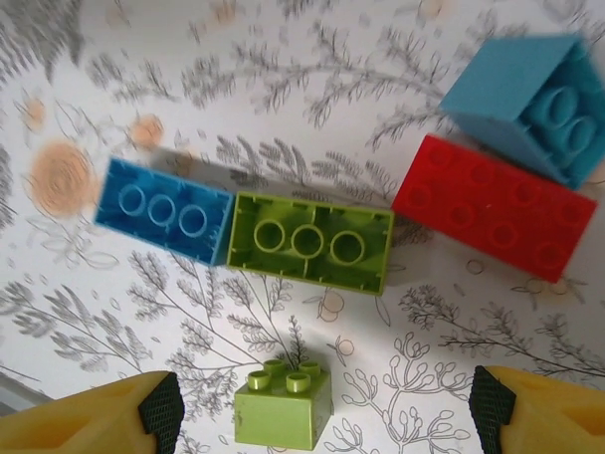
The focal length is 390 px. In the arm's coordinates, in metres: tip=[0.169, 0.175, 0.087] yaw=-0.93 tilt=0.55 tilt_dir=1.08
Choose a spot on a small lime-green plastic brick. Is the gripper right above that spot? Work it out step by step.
Small lime-green plastic brick: pixel (284, 410)
Spot straight below the gripper: (368, 330)
Gap right in the picture: about -0.027 m
Gap up in the picture: about -0.025 m
Picture right, in the arm's axes = (cos(yaw), sin(yaw)) = (cos(-0.93), sin(-0.93)) = (0.598, -0.802)
Picture up, in the arm's axes = (-sin(yaw), cos(yaw)) = (0.802, 0.598)
Move = gap right * picture right + gap up * picture up = -0.027 * (0.598, -0.802) + (-0.025) * (0.802, 0.598) = (-0.036, 0.007) m
Goal = tip + move = (0.169, 0.175) + (-0.036, 0.007) = (0.133, 0.182) m
Length of the move = sqrt((-0.036)^2 + 0.007^2) = 0.037 m
Lined up (within 0.02 m)? 0.037 >= 0.02, so no
